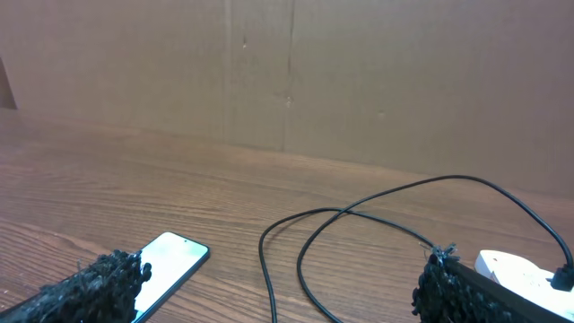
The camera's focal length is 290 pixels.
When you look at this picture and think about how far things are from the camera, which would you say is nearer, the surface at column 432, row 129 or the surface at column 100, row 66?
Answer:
surface at column 432, row 129
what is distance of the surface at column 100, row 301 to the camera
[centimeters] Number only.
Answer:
7.4
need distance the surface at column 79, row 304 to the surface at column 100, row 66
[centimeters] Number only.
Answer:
82.1
